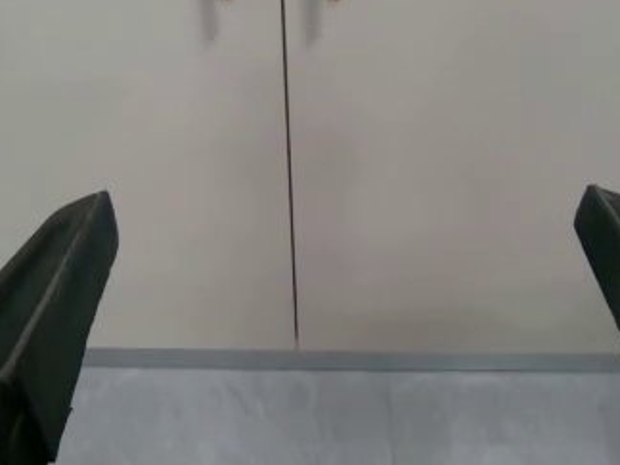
From the camera's viewpoint, the closer of point <481, 23> and point <481, 402> is point <481, 23>.
From the viewpoint of this photo, point <284, 123> is 55.9cm away.
From where the picture was taken, point <314, 27> is about 50.1cm away.
The image puts point <152, 58> at a depth of 52.2cm.
Looking through the camera, point <502, 134> is about 56.2cm away.
The estimated depth of point <599, 92> from the camera is 53.4cm.
The distance of point <481, 402> from point <599, 92> is about 45.9cm.
